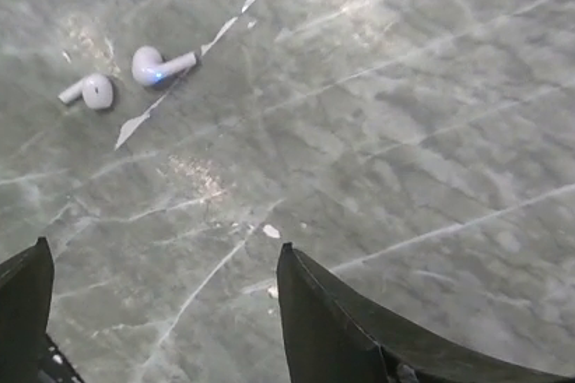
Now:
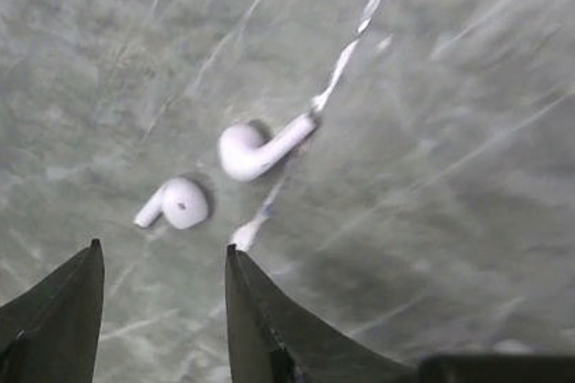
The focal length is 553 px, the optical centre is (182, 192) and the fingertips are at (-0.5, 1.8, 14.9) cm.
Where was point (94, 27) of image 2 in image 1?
out of view
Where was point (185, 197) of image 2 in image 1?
[101, 85]
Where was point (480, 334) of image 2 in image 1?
[256, 219]
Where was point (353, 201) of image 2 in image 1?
[206, 118]
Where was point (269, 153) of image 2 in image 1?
[163, 69]
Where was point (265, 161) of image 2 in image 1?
[159, 74]
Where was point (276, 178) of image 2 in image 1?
[163, 91]
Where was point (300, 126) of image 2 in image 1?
[188, 57]
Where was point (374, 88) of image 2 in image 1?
[238, 50]
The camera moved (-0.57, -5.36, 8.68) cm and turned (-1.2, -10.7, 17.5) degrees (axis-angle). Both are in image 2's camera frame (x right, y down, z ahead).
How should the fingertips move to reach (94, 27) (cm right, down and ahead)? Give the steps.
Match in image 1: out of view, so can't triangulate
Depth ≈ 20.4 cm
Right of the camera = (x - centre x) · depth / focal length = (94 - 182) · 20.4 / 553 = -3.2 cm
Down from the camera = (y - centre y) · depth / focal length = (27 - 192) · 20.4 / 553 = -6.1 cm
Offset = (right, down, depth) - fingertips = (-3.2, -6.1, 20.4) - (-0.5, 1.8, 14.9) = (-2.7, -7.9, 5.5) cm
If I closed now, would that point be between the fingertips? no
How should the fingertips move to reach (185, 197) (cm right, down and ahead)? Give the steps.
Match in image 1: (101, 85)
Lens distortion: small
With the camera's turn undone = (101, 85) rotated by (1.2, 10.7, -17.5) degrees = (173, 88)
Disparity in y = 88 - 197 = -109 px
Pixels from centre = 88 - 192 = -104 px
Depth = (focal length · move down - pixels from centre · move ahead) / disparity = (553 · (-5.36) - (-104) · 8.68) / (-109) = (-2964.08 - (-902.72)) / (-109) = -2061.36 / (-109) = 18.9 cm
Right of the camera = (x - centre x) · depth / focal length = (185 - 182) · 18.9 / 553 = 0.1 cm
Down from the camera = (y - centre y) · depth / focal length = (197 - 192) · 18.9 / 553 = 0.2 cm
Offset = (right, down, depth) - fingertips = (0.1, 0.2, 18.9) - (-0.5, 1.8, 14.9) = (0.6, -1.6, 4.0) cm
If I closed now, would that point be between the fingertips? no
